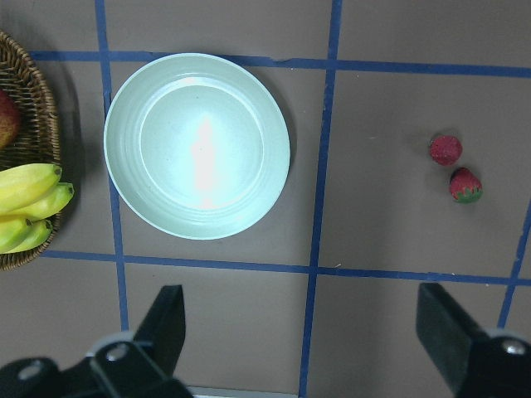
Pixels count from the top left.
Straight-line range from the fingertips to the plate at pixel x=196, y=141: 303 millimeters.
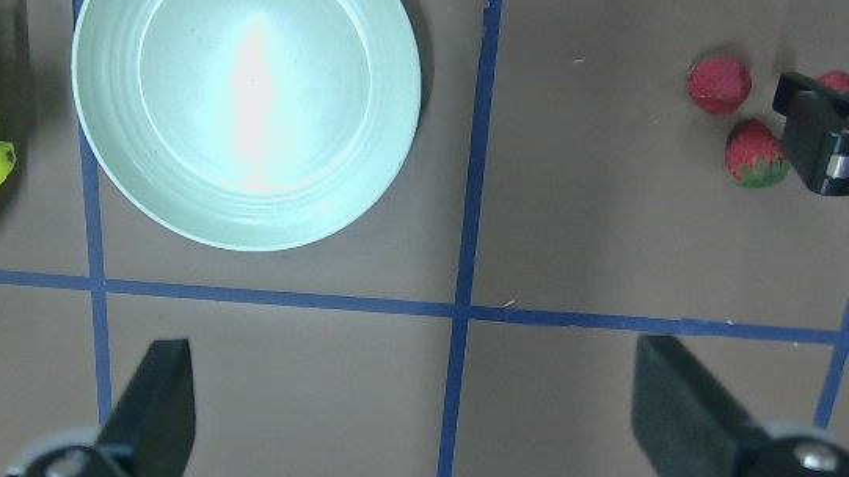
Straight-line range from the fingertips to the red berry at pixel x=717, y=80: 308 millimeters.
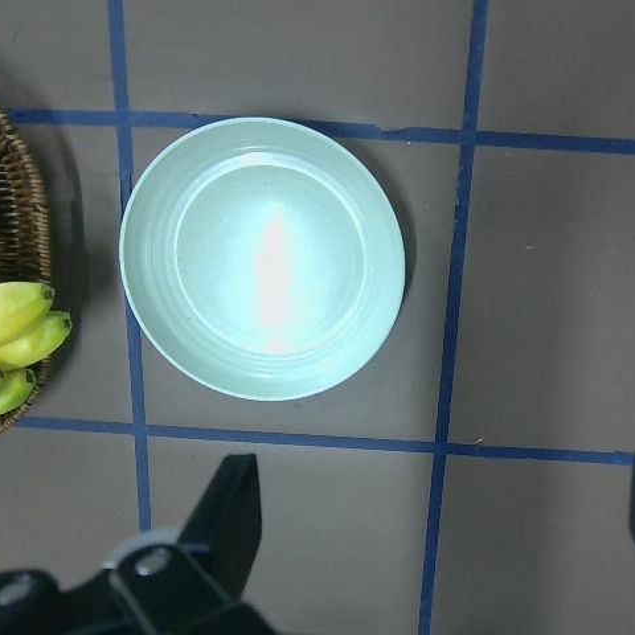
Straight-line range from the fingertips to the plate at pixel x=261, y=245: 320 millimeters.
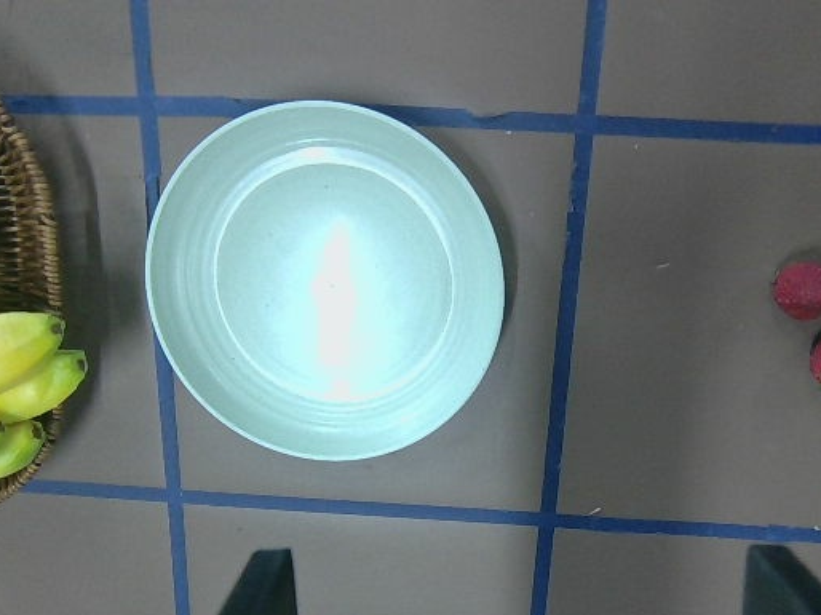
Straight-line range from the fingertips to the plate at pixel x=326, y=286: 301 millimeters.
